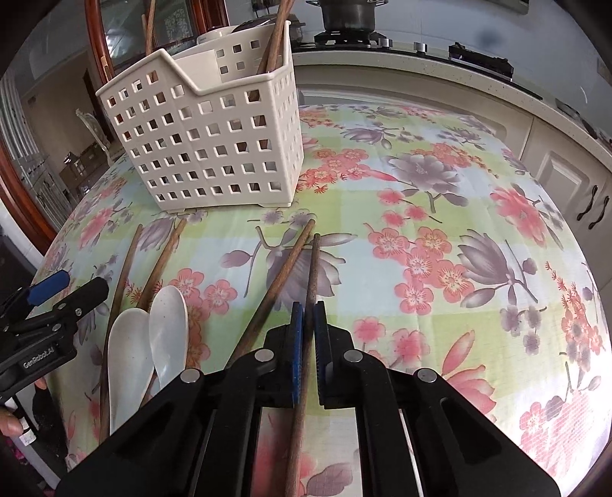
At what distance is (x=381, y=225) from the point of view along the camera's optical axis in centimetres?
17.1

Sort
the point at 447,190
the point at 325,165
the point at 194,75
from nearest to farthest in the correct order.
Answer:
the point at 194,75 < the point at 447,190 < the point at 325,165

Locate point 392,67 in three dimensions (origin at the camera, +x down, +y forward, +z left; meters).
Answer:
(-0.431, 0.398, -0.197)

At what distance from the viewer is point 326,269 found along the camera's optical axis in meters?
0.153

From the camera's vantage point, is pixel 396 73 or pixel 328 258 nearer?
pixel 328 258

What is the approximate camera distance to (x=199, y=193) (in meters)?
0.188

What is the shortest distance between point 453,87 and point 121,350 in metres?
0.684

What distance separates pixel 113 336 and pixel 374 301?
6.70 inches

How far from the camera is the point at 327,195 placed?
19.9cm

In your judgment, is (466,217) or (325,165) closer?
(466,217)

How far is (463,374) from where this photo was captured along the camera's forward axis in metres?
0.098

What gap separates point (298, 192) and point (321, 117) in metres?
0.200

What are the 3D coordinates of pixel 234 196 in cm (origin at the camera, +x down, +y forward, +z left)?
(-4.7, 18.6, 6.1)

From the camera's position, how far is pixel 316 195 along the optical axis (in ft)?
0.656

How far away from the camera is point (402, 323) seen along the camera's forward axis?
0.406ft

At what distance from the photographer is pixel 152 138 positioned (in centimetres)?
14.0

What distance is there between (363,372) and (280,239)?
0.123 metres
